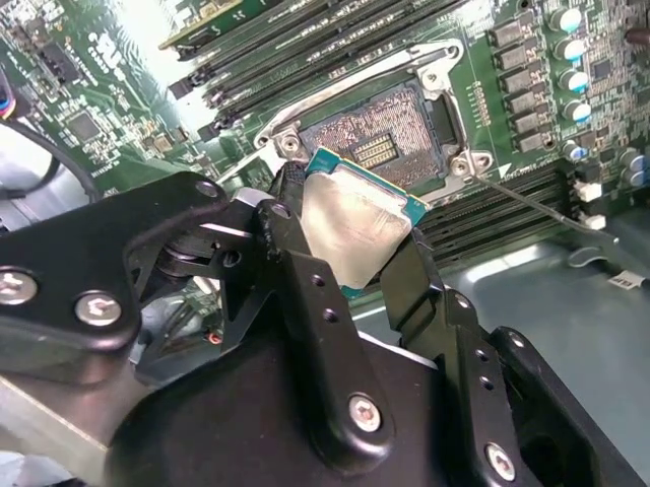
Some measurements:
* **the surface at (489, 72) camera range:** 177 millimetres
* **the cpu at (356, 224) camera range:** 144 millimetres
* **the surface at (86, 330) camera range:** 56 millimetres
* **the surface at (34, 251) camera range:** 63 millimetres
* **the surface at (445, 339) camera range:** 100 millimetres
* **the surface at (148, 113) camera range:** 188 millimetres
